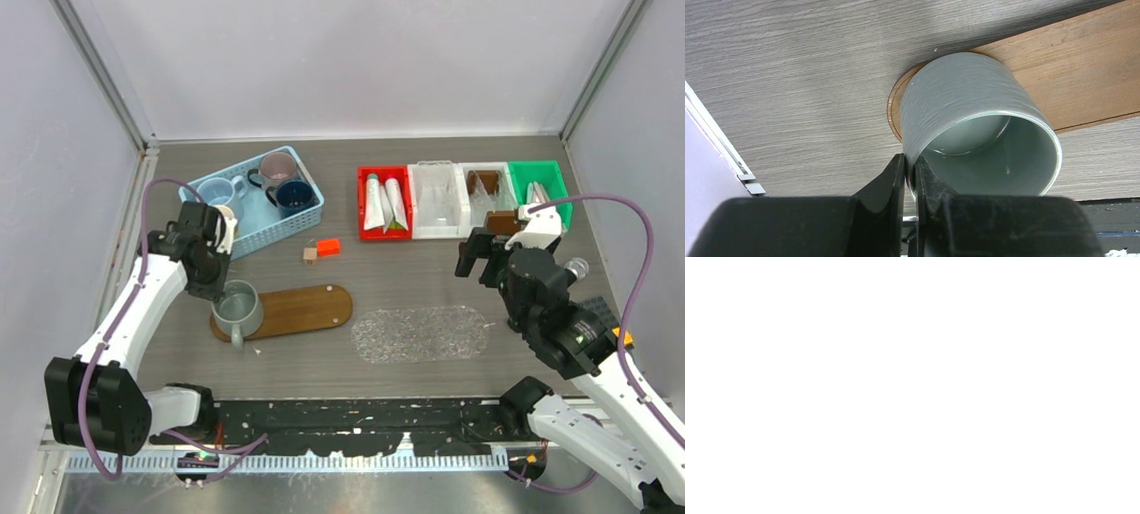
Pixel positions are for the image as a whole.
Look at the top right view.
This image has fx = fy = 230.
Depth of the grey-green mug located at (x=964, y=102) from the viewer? about 120 millimetres
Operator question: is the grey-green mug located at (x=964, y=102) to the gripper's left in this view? nope
